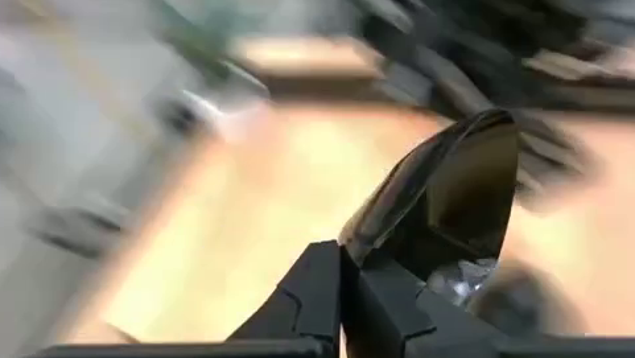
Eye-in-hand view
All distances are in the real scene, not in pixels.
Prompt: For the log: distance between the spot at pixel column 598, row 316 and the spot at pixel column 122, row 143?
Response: 223.6 cm

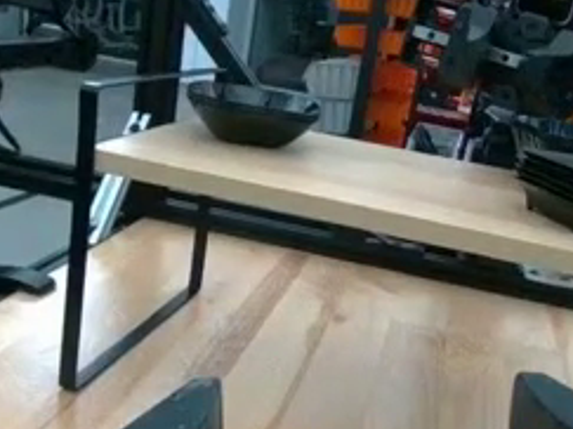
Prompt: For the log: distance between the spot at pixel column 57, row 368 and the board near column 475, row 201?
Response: 27.1 cm

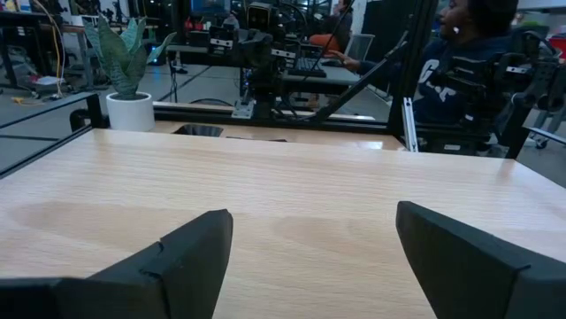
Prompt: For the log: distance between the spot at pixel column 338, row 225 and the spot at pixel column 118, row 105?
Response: 62.2 cm

